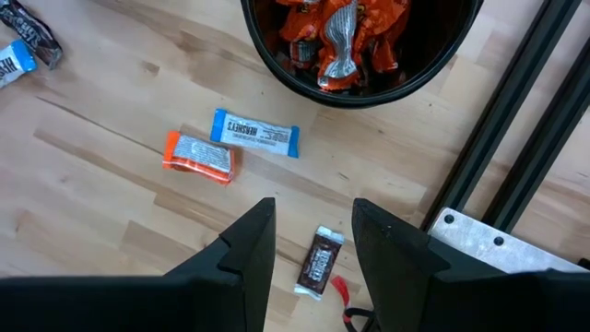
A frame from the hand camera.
(1) To drag the dark brown bar seen at column 318, row 263 across to the blue-and-white bar seen at column 254, row 134, does it go up or down in the image?
Solution: up
(2) Assuming the orange bar seen at column 198, row 158 does not move, does the gripper need to slide leftward to line up with it? True or false?
Solution: true
(3) To line up sideways with the blue-and-white bar seen at column 254, row 134, should the gripper move to the left or to the right?
Solution: left
(4) Taking the orange bar seen at column 198, row 158 as the reference point, is the dark brown bar seen at column 318, row 263 to the right or to the left in the picture?
Solution: right
(5) As the frame is displayed, does the dark brown bar seen at column 318, row 263 sit down or up from the orange bar seen at column 198, row 158?
Solution: down
(6) Determine whether a 3.7 inches forward translation of the gripper leaves the fingertips short of the point level with the dark brown bar seen at column 318, row 263. True or false?
Solution: true
